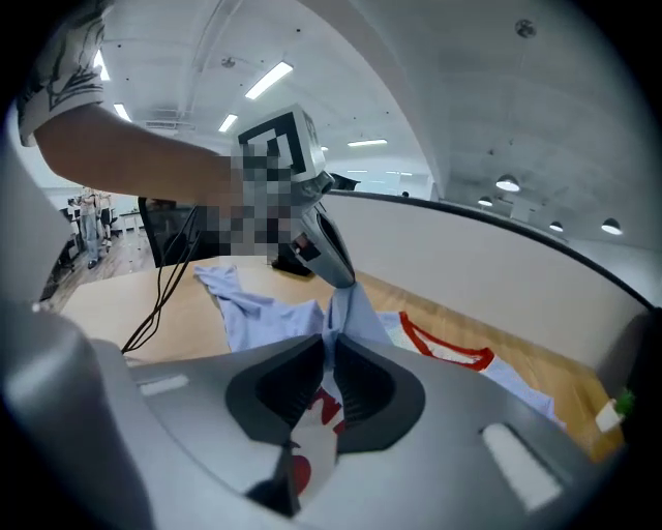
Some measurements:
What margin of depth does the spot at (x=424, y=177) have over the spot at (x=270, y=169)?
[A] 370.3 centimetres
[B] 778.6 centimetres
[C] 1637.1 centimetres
[A] 370.3 centimetres
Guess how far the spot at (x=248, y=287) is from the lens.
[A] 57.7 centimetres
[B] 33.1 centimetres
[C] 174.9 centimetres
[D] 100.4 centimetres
[B] 33.1 centimetres
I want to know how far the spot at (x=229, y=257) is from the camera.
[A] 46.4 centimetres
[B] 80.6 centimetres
[A] 46.4 centimetres
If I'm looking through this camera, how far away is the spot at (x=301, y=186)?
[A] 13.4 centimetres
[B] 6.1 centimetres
[A] 13.4 centimetres
